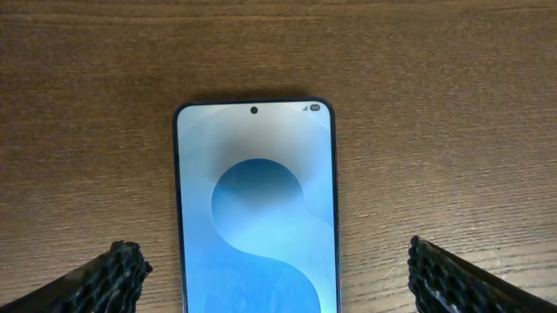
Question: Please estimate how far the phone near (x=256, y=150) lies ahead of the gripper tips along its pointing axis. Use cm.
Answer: 4.8

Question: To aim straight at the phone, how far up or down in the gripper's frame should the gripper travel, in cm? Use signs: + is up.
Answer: 1.7

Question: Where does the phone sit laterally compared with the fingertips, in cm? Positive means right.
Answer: -1.0

